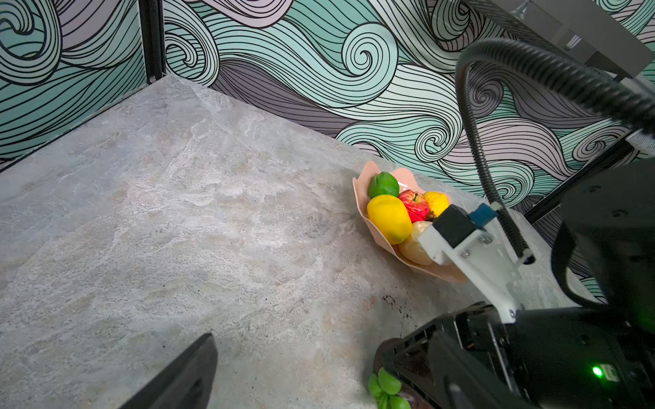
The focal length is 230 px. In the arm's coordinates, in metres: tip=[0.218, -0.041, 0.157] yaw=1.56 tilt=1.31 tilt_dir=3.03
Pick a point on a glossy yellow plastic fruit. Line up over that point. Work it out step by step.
Glossy yellow plastic fruit: pixel (387, 212)
Spot straight below the gripper: below the image
Offset right in the image ≈ 0.142 m
Offset up in the image ≈ 0.213 m
Image right, in the arm's axes = (cos(yaw), sin(yaw)) = (cos(1.56), sin(1.56)) = (0.011, 1.000)
Image up, in the arm's axes = (-sin(yaw), cos(yaw)) = (-1.000, 0.011)
Move = offset right × image right + offset up × image up = 0.142 × (0.011, 1.000) + 0.213 × (-1.000, 0.011) = (-0.211, 0.144) m
Goal = tip + move = (0.218, -0.041) + (-0.211, 0.144) = (0.007, 0.103) m
Length of the move = √((-0.211)² + 0.144²) = 0.255 m
Lined up to begin with (within 0.02 m)? 0.255 ≥ 0.02, so no
